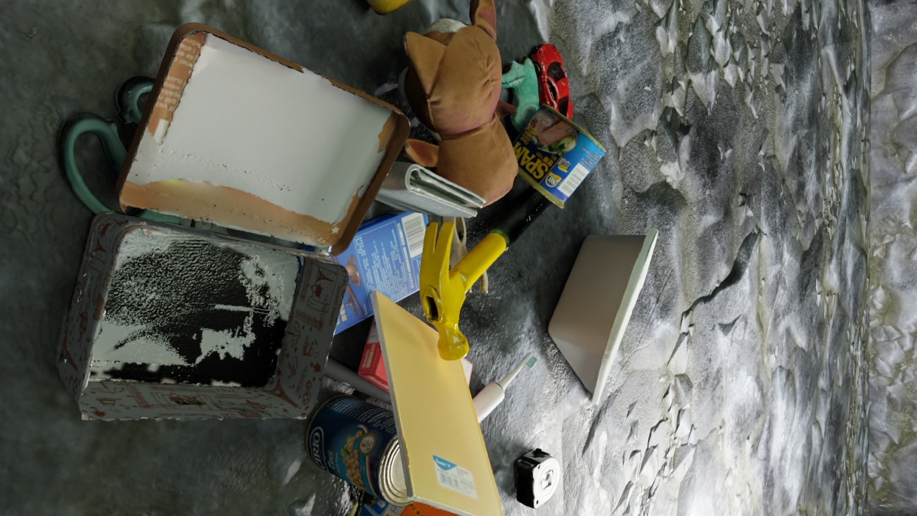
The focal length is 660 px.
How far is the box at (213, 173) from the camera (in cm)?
47.7
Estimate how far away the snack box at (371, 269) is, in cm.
64.3
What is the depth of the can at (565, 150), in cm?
76.3
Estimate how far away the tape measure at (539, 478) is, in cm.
89.0
